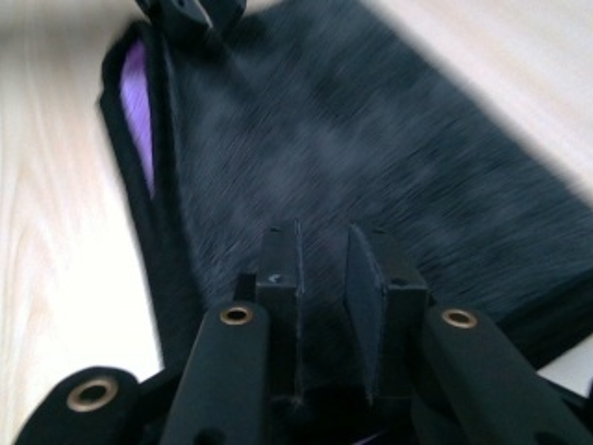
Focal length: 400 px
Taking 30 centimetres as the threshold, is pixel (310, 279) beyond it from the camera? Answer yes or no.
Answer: No.
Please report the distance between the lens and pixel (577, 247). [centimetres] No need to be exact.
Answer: 13 centimetres.
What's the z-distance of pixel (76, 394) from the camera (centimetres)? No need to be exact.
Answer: 6 centimetres.
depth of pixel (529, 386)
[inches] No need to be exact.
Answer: 2 inches.
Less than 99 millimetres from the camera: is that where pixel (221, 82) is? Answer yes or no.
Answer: No.
